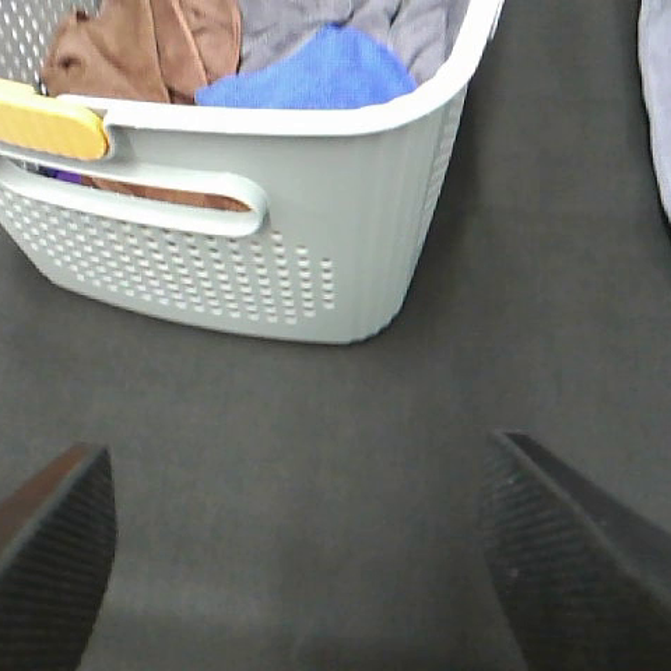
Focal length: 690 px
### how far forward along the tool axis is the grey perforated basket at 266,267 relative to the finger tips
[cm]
20.2 centimeters

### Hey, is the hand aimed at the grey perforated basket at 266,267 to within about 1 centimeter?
no

